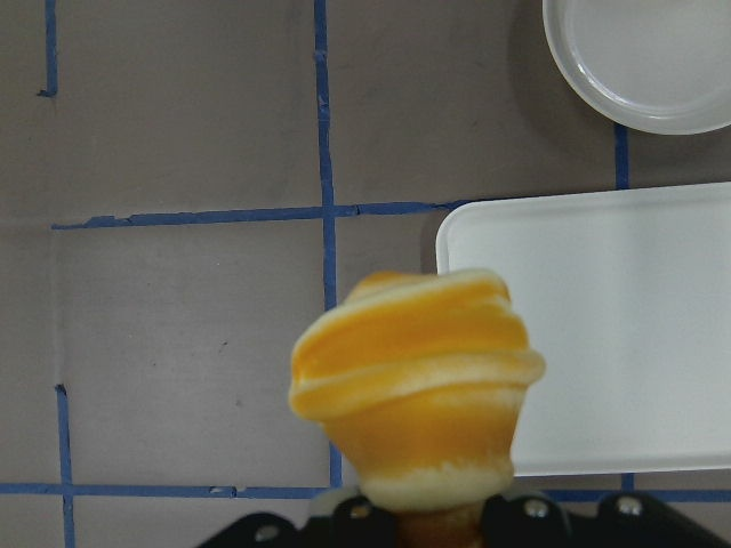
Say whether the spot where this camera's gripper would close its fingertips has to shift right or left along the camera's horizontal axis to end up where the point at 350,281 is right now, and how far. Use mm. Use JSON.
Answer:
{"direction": "left", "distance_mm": 27}

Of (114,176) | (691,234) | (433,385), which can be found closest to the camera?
(433,385)

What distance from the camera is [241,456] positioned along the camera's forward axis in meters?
0.459

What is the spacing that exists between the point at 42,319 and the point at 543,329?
43.5 cm

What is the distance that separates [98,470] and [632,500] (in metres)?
0.484

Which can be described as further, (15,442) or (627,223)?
(15,442)

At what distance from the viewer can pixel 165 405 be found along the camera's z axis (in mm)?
465

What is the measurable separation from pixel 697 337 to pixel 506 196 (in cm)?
18.6

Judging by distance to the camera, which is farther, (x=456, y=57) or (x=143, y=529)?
(x=143, y=529)

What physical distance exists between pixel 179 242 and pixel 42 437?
21.9 centimetres

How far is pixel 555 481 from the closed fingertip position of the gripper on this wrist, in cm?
32.5

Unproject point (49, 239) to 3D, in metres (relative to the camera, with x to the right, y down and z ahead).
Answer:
(-0.283, -0.031, 0.472)

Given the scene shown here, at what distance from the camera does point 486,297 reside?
0.383ft

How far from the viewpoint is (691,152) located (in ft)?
1.366

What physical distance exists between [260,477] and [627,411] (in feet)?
1.012

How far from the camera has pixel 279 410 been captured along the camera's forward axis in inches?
17.90

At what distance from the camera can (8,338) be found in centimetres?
47.9

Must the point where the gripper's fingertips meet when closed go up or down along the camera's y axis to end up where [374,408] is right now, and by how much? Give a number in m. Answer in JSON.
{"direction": "up", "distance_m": 0.030}

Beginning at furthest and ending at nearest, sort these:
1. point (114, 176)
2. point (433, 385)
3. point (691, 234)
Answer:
point (114, 176) > point (691, 234) > point (433, 385)

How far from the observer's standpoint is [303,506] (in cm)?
45.4

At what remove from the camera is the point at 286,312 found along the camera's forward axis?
452 mm

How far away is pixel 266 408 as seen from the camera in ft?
1.495

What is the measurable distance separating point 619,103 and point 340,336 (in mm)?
387

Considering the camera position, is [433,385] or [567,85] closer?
[433,385]

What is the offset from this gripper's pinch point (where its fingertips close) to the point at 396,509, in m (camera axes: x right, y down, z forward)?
(-0.006, -0.009, -0.051)

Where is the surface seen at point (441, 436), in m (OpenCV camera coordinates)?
(0.015, 0.033, 0.107)

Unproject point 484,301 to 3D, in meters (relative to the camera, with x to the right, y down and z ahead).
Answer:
(0.026, 0.006, 0.116)
